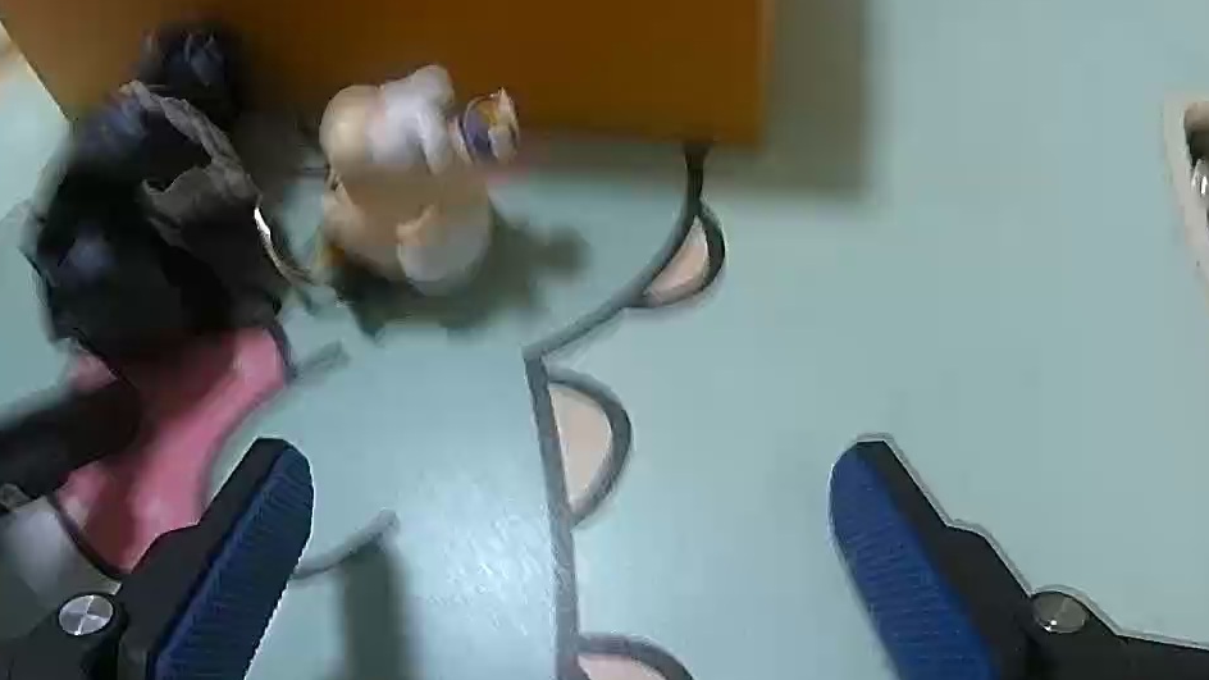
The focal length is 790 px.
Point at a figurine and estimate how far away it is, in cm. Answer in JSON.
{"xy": [418, 181], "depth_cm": 13.4}
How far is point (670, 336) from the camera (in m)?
0.140
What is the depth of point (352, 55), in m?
0.174
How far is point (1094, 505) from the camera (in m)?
0.104
